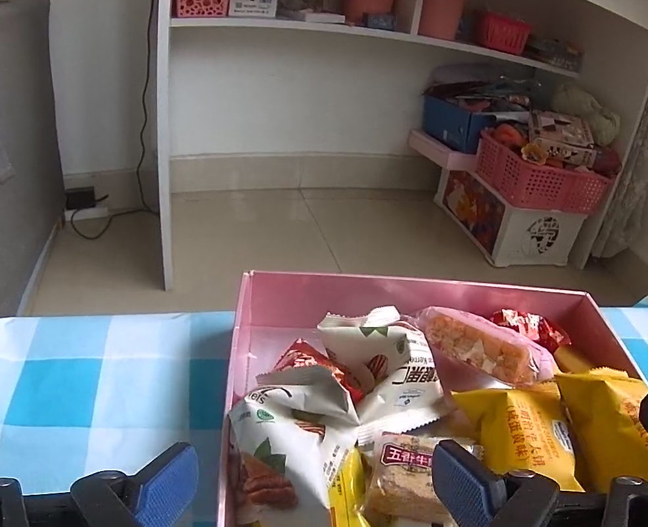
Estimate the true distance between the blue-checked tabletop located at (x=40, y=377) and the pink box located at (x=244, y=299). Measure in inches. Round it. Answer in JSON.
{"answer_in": 5}
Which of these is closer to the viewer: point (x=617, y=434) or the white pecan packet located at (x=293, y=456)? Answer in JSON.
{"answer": "white pecan packet located at (x=293, y=456)"}
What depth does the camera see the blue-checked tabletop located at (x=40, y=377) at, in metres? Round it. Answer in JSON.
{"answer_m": 0.26}
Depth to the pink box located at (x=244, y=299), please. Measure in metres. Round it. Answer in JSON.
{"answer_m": 0.28}
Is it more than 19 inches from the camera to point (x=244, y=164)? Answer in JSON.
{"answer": true}
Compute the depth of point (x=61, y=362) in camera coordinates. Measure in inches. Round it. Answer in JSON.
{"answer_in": 11}
